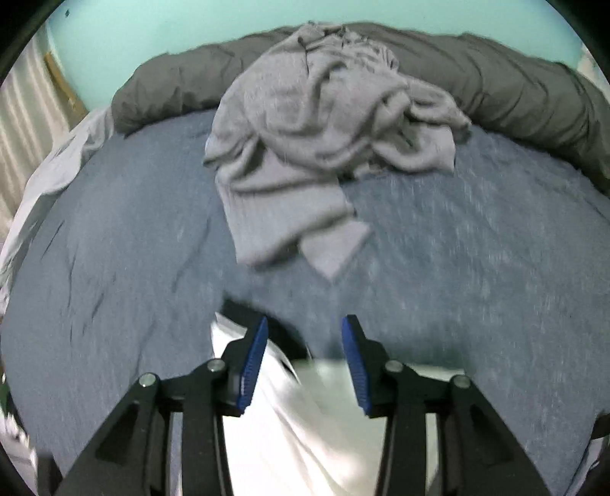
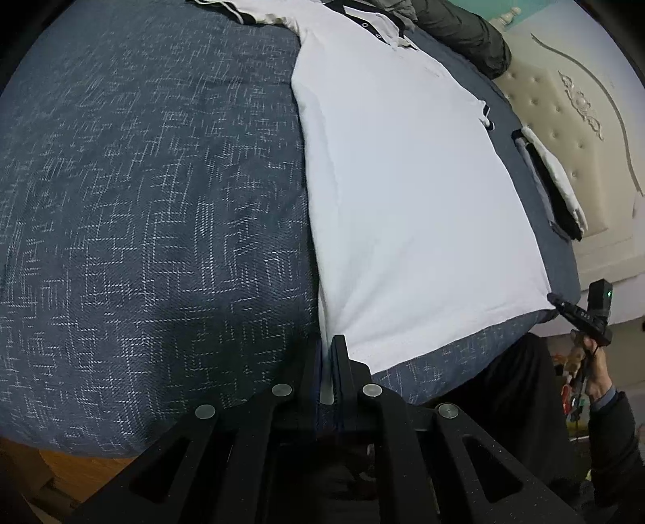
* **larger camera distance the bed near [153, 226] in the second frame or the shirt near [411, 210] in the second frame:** shirt
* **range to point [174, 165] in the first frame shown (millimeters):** 413
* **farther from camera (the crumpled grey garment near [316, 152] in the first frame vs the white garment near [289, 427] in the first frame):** crumpled grey garment
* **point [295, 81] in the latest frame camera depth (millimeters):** 192
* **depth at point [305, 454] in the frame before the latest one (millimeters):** 152
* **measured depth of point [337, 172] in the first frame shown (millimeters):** 294
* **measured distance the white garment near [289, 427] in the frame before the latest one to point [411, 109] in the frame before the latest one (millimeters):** 490
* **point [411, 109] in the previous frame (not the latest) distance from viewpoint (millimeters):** 326
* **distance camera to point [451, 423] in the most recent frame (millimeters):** 62
